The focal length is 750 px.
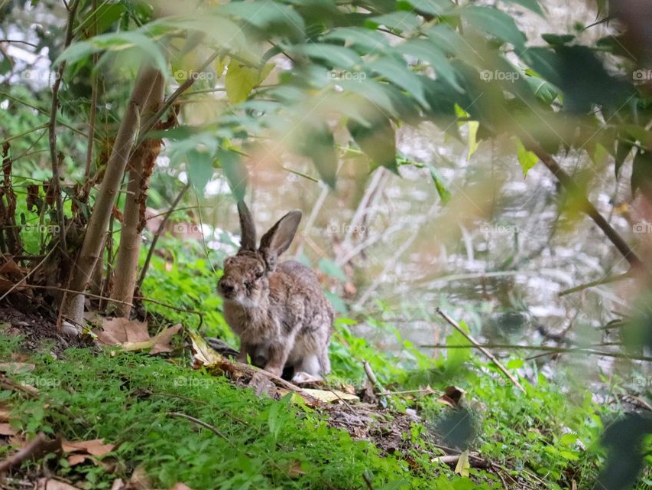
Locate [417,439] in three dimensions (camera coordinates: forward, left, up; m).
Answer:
(3.57, -0.43, -0.92)

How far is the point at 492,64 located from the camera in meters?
1.76

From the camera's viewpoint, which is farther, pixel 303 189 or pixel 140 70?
pixel 303 189

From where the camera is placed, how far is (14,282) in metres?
3.64

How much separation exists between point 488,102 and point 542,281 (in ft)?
10.4

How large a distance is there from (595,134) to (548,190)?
32 centimetres

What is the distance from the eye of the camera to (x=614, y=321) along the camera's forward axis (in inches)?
88.8

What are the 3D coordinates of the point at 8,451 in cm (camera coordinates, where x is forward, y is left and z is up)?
(232, 98, -63)

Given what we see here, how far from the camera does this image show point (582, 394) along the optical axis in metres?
4.45

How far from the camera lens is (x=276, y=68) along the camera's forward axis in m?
4.00

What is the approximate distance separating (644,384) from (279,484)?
1.47 metres

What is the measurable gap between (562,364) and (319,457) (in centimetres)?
95

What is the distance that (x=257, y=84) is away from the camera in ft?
9.73

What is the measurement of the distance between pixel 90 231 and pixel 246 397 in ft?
3.81

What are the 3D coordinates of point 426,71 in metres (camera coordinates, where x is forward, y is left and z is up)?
(2.75, -0.37, 0.63)

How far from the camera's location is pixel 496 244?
3.65 meters

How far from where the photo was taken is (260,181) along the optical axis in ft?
7.05

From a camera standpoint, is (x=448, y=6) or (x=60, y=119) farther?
(x=60, y=119)

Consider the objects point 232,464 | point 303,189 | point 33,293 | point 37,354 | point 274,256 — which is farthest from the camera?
point 303,189

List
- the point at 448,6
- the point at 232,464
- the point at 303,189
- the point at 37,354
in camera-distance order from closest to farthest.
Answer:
the point at 448,6 < the point at 232,464 < the point at 37,354 < the point at 303,189

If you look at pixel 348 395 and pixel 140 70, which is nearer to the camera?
pixel 140 70

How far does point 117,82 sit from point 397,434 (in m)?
2.50

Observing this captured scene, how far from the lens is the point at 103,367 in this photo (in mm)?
3005
